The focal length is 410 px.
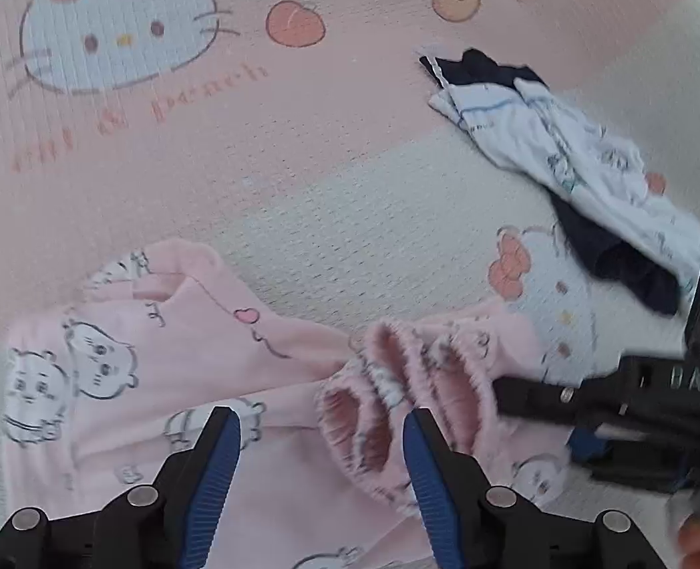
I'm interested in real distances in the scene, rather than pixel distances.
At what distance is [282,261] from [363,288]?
0.152ft

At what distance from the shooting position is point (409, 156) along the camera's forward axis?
283 millimetres

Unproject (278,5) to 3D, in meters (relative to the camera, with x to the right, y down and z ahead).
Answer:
(-0.060, -0.259, 0.311)

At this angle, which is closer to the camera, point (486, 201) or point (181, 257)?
point (181, 257)

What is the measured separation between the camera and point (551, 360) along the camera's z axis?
22.2 cm

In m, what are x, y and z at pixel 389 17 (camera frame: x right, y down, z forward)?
(0.047, -0.286, 0.371)

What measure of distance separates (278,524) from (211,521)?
0.280 feet

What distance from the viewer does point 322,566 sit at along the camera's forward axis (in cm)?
14.5

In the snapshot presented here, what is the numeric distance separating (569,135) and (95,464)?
0.409 metres

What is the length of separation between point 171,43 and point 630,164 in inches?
16.23

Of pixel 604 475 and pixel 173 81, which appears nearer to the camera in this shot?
pixel 604 475

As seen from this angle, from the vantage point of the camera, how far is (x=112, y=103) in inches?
9.77

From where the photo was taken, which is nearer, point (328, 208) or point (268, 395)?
point (268, 395)

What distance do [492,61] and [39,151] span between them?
1.382 ft

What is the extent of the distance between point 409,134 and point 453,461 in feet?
0.851

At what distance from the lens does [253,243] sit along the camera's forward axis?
0.224 meters

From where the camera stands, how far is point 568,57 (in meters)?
0.393

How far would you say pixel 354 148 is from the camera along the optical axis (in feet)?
0.907

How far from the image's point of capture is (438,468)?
8.7cm

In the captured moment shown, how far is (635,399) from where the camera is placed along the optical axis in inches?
4.95

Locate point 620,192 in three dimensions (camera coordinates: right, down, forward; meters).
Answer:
(0.229, -0.079, 0.286)
